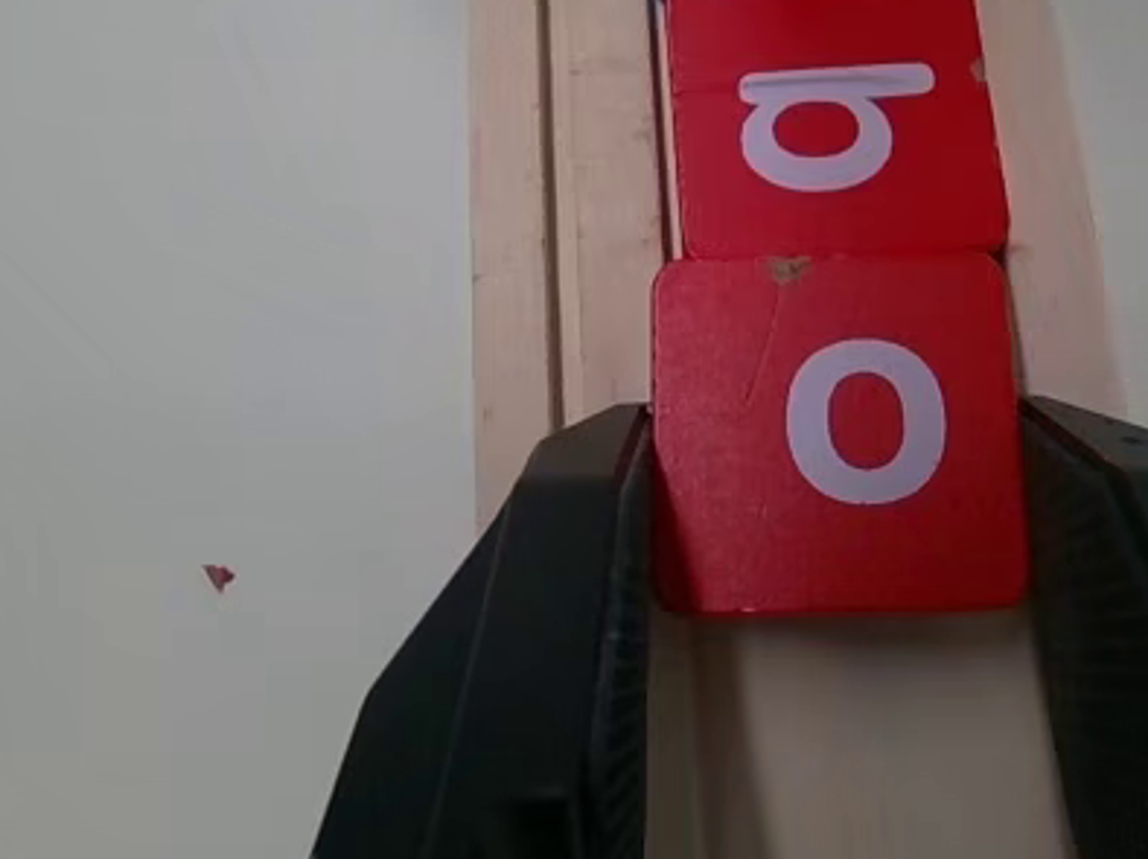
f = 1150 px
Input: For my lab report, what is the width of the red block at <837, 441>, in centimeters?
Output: roughly 2.7 cm
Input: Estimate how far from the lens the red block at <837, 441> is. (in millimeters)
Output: I'd estimate 86 mm.
